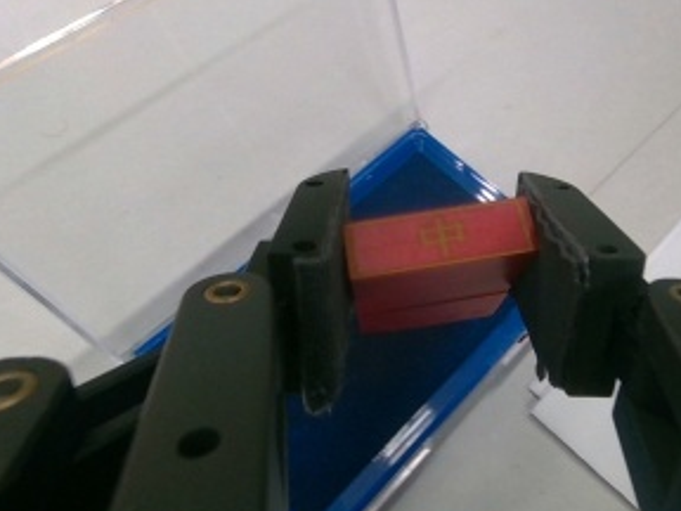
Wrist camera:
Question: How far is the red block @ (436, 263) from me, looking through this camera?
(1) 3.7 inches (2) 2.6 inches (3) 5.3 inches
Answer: 1

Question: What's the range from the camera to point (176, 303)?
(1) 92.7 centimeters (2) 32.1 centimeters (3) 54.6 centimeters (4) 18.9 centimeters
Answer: 4

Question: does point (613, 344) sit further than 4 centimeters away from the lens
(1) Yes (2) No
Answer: 1

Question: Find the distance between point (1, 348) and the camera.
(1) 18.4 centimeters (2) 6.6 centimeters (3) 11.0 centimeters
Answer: 1

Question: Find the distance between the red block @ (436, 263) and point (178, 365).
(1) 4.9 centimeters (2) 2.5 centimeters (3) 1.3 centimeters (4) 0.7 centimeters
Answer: 1

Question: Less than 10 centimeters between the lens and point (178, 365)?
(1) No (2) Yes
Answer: 2

